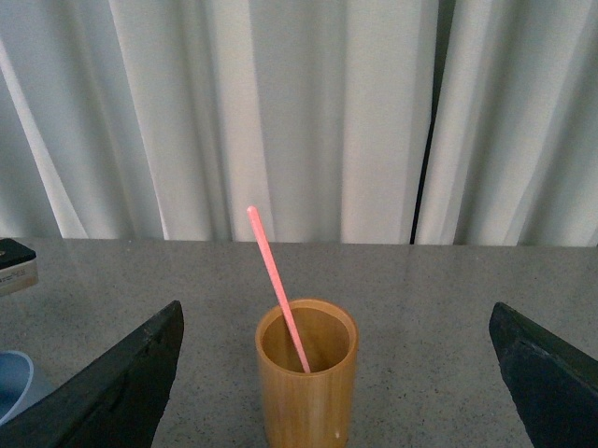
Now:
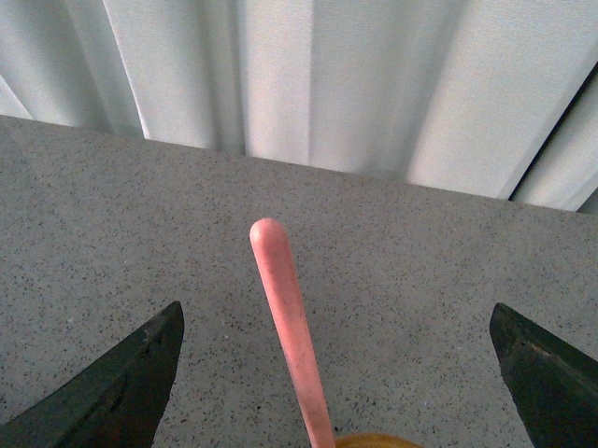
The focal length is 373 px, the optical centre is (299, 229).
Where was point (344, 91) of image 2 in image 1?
[289, 192]
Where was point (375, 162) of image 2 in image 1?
[318, 234]
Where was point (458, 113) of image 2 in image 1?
[357, 195]
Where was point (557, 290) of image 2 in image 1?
[435, 287]
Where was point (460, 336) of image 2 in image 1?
[377, 316]
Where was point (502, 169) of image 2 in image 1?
[394, 224]
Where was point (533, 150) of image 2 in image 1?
[408, 211]
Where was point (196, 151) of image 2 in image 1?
[200, 243]
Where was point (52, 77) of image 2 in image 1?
[104, 208]
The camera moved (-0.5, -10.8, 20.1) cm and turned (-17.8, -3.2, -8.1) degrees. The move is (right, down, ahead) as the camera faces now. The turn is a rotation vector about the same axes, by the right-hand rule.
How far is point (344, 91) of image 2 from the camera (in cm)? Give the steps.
Same point in image 1: (289, 192)
Lens distortion: small
Corrected for the turn = (289, 192) rotated by (17.8, 3.2, 8.1) degrees = (324, 68)
Disparity in y = 68 - 91 = -23 px
Pixels from centre = 68 - 229 = -161 px
Depth = (focal length × move down - pixels from centre × move ahead) / disparity = (373 × (-10.8) - (-161) × 20.1) / (-23) = (-4028.4 - (-3236.1)) / (-23) = -792.3 / (-23) = 34.4 cm
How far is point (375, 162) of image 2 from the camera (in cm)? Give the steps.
Same point in image 1: (318, 234)
Lens distortion: small
Corrected for the turn = (318, 234) rotated by (17.8, 3.2, 8.1) degrees = (348, 119)
Disparity in y = 119 - 162 = -43 px
Pixels from centre = 119 - 229 = -110 px
Depth = (focal length × move down - pixels from centre × move ahead) / disparity = (373 × (-10.8) - (-110) × 20.1) / (-43) = (-4028.4 - (-2211)) / (-43) = -1817.4 / (-43) = 42.3 cm
